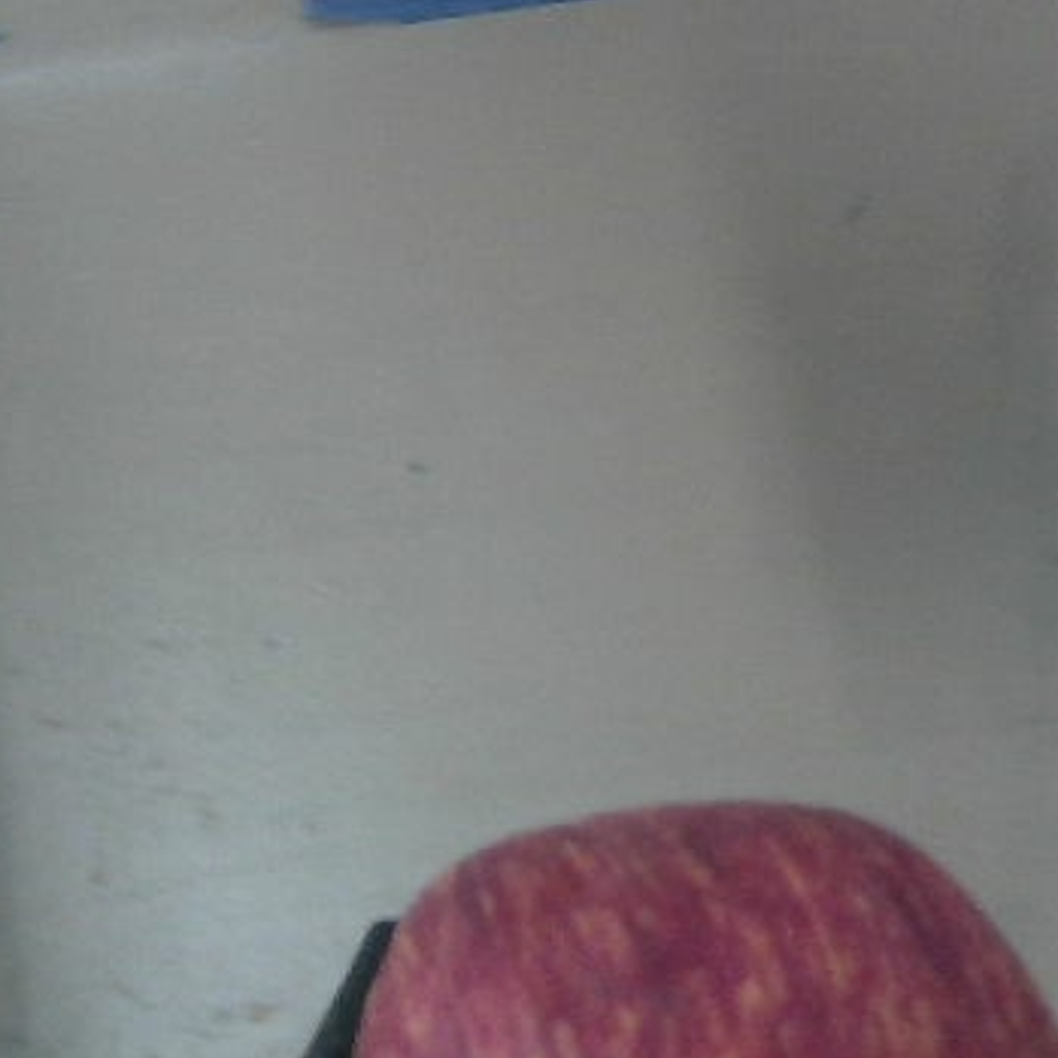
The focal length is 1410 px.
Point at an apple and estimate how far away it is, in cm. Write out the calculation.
Location: (683, 1007)
Opposite edges: (365, 1007), (1044, 1007)
Span in the image = 1044 - 365 = 679 px
Physical span ≈ 5.8 cm
Depth = focal length * physical span / span in the image = 1410 * 5.8 / 679 = 12.0 cm
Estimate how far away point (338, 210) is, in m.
0.297
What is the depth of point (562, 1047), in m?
0.110
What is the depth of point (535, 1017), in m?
0.112
